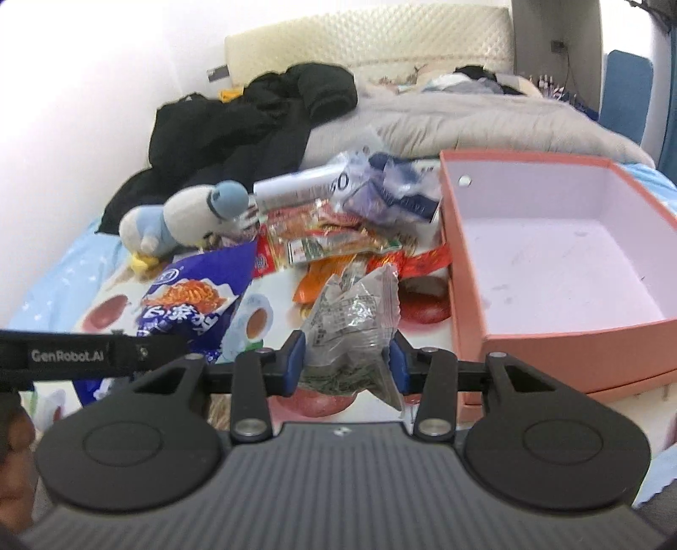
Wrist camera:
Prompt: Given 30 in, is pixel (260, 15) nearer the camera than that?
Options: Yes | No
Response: No

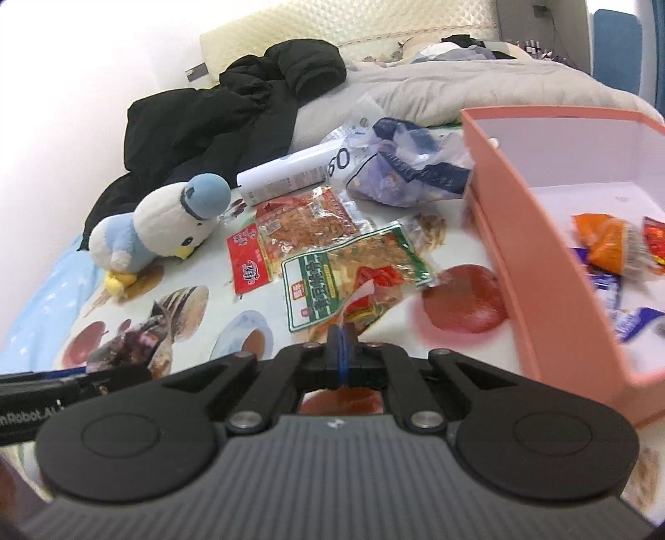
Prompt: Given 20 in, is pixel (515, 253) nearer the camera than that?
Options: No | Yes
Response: Yes

